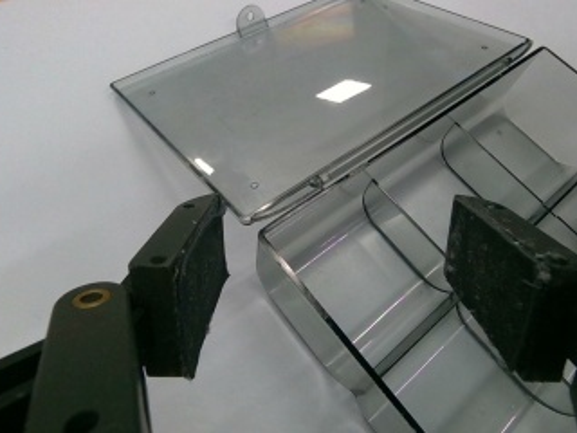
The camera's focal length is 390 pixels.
**Question:** Which is nearer to us in this shot, the spot at pixel <80, 132> or the spot at pixel <300, 20>?
A) the spot at pixel <300, 20> B) the spot at pixel <80, 132>
**Answer:** B)

**Question:** Does the gap between the lens and the spot at pixel <154, 183> exceed 10 inches?
A) Yes B) No
**Answer:** B)

**Question:** What distance separates the spot at pixel <220, 132> from the camera?
A) 13.3 inches B) 8.0 inches
**Answer:** B)

**Question:** Looking at this photo, what's the depth of the spot at pixel <545, 230>?
A) 5.0 inches B) 3.3 inches C) 2.1 inches D) 7.8 inches
**Answer:** D)

**Question:** What's the depth to the spot at pixel <87, 80>?
A) 8.3 inches B) 5.2 inches
**Answer:** A)

**Question:** What is the distance between the camera and the spot at pixel <460, 172>?
A) 13.4 inches B) 8.2 inches C) 3.1 inches D) 5.0 inches
**Answer:** B)

